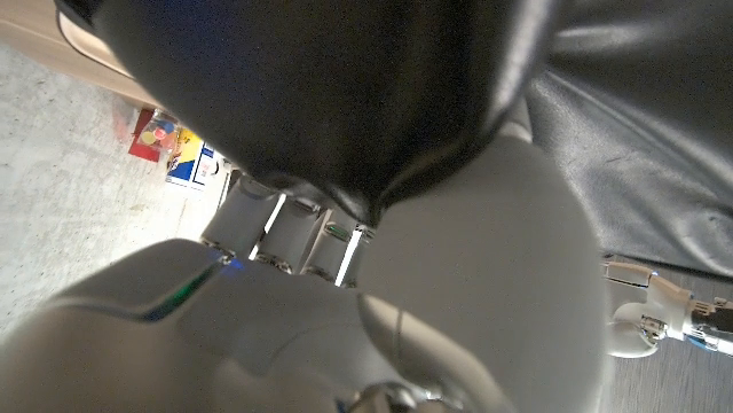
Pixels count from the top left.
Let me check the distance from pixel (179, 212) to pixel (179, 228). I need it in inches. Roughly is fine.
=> ~4 in
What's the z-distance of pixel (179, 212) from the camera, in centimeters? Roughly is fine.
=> ~138 cm
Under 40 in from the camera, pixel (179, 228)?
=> No
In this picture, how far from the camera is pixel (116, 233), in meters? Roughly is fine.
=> ~0.89 m
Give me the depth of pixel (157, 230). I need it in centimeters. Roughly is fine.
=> ~119 cm
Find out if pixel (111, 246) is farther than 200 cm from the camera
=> No
